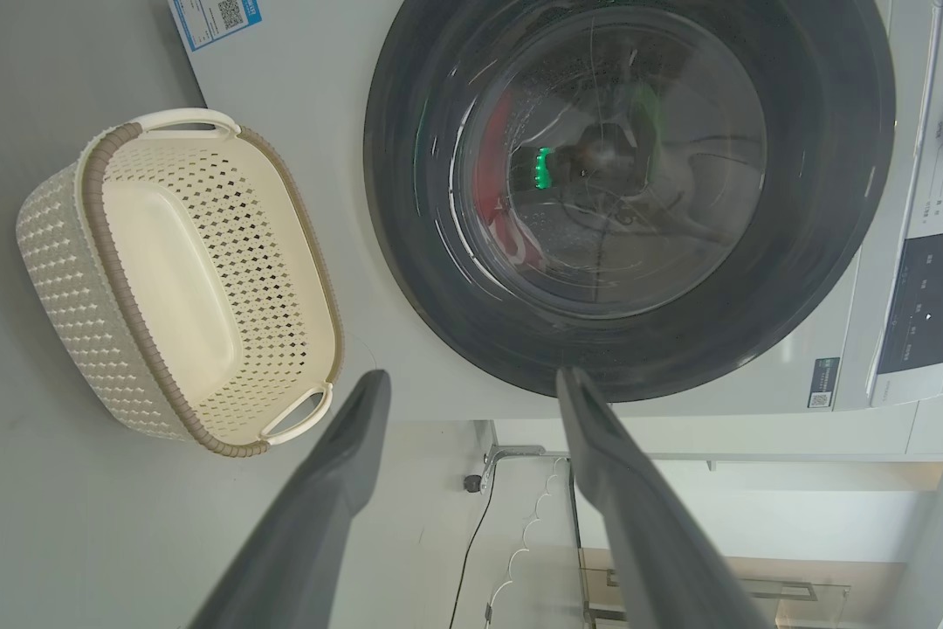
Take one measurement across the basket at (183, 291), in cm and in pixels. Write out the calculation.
True span ≈ 22.4 cm
Edges: (63, 342), (313, 237)
Span in the image = sqrt((313 - 63)^2 + (342 - 237)^2) = 271 px
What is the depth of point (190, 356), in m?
0.44
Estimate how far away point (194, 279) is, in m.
0.45
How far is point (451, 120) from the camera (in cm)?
40.2
